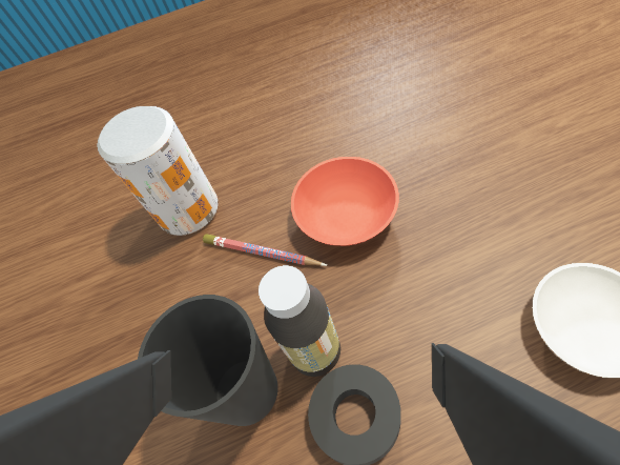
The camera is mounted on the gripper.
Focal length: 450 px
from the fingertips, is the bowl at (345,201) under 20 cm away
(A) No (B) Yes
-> (A)
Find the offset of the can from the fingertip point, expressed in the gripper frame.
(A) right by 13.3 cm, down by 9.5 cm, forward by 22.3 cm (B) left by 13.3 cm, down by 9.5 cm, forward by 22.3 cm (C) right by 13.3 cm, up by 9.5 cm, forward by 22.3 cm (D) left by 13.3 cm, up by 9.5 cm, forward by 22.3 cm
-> (D)
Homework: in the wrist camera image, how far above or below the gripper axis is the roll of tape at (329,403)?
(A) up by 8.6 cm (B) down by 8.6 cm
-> (B)
